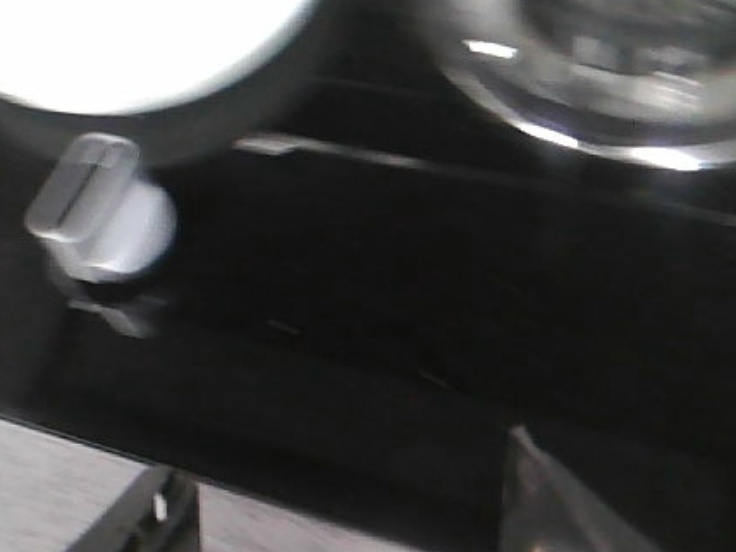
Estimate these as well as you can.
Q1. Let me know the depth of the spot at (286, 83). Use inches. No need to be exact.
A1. 14

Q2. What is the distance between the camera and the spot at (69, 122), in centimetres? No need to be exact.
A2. 35

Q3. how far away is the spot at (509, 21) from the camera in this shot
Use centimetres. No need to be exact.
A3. 34

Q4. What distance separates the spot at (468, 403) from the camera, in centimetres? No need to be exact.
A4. 27

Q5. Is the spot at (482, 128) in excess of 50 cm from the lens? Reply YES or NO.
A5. NO

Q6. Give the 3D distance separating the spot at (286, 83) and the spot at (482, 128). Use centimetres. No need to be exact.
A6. 8

